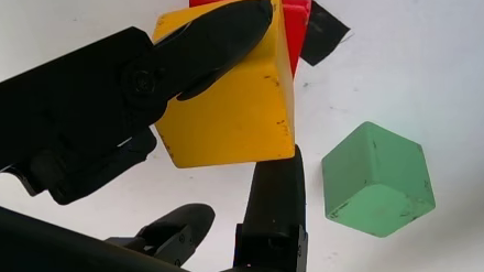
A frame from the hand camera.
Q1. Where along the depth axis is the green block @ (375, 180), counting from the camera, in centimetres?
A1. 24.2 cm

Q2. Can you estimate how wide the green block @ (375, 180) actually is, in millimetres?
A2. 62 mm

